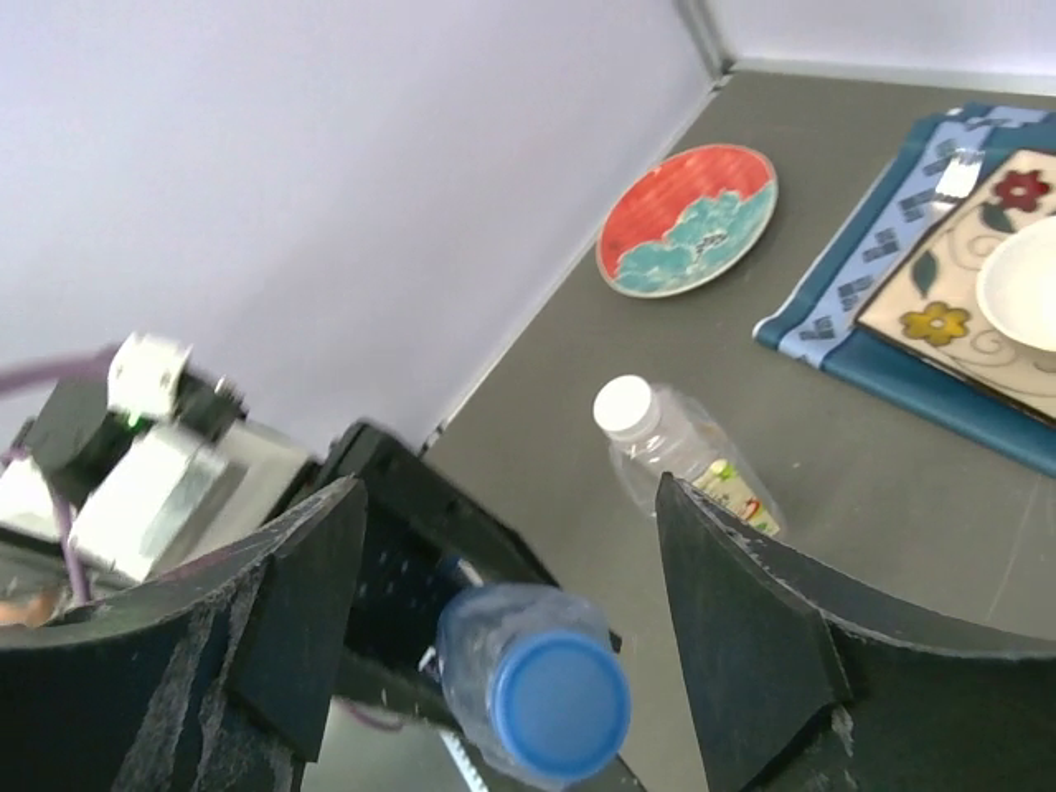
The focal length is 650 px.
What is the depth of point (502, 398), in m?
0.817
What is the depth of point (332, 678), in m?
0.120
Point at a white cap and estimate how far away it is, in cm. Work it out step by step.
Position in the image: (627, 405)
Edge pixels: (595, 422), (655, 392)
Size in the image = √((655 − 595)² + (422 − 392)²) = 67 px
True size ≈ 4.2 cm
Depth = focal length × true size / size in the image = 650 × 4.2 / 67 = 40.7 cm
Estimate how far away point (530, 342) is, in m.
0.834
